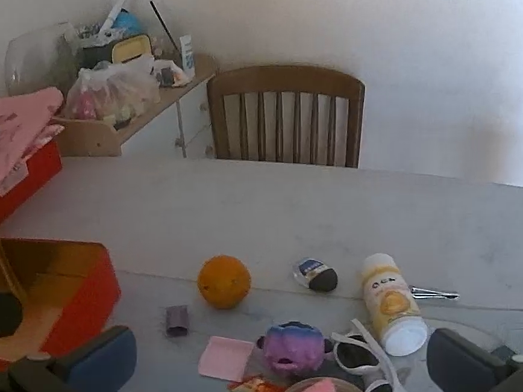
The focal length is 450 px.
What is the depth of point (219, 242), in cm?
56.3
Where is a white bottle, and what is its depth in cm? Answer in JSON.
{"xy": [395, 314], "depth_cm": 38.5}
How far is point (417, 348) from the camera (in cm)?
38.9
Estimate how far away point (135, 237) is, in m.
0.58
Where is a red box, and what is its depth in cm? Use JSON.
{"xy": [44, 165], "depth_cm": 72.1}
